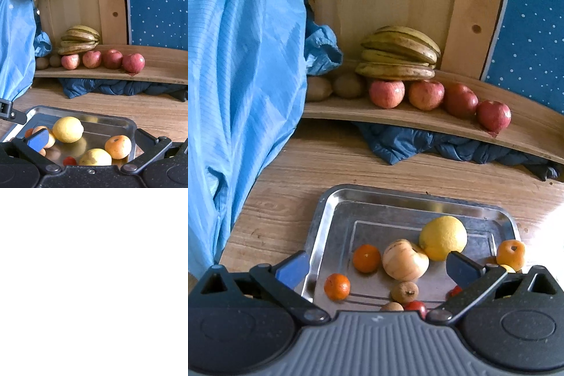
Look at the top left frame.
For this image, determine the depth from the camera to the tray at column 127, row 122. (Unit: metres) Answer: 0.296 metres.
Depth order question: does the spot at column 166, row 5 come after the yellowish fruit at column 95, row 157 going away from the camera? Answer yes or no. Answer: Yes.
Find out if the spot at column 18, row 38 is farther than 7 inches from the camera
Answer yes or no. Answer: Yes.
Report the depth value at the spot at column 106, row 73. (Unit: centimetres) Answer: 40.9 centimetres.
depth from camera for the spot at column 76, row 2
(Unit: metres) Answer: 0.405 metres.
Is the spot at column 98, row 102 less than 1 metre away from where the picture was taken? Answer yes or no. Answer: Yes.
